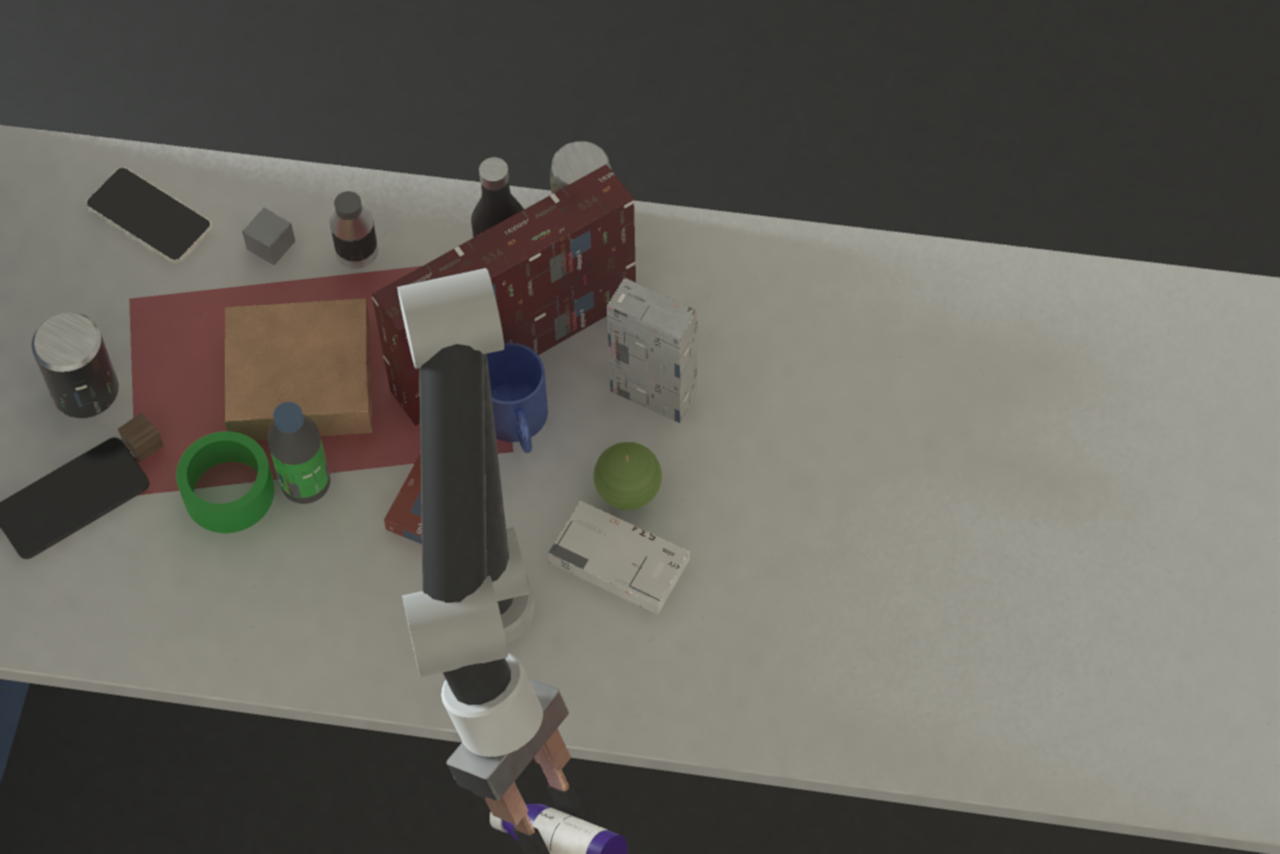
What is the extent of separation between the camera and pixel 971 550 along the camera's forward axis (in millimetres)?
2757

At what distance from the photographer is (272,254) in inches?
115.10

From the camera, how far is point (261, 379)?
2.813 meters

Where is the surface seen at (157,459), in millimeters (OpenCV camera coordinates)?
(-523, 35, 2821)

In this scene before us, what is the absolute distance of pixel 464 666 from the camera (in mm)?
2176

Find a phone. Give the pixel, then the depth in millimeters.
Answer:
[71,497], 2790 millimeters

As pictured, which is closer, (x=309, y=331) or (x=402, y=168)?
(x=309, y=331)

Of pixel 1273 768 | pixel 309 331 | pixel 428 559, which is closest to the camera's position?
pixel 428 559

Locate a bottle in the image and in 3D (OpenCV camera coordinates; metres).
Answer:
(298, 454), at (-0.355, 0.029, 2.701)

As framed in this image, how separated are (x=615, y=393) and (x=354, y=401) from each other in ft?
0.938

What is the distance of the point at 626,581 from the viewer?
2.718 m

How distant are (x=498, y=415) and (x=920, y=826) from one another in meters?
1.071

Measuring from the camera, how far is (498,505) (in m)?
2.477

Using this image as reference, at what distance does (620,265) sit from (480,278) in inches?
27.05

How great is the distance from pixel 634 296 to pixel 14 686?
1.317 meters

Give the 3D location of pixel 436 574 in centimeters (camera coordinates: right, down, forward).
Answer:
(-16.9, 12.2, 215.8)

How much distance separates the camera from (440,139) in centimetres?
409.2

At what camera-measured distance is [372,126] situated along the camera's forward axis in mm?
4106

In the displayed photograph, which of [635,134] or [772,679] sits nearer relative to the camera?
[772,679]
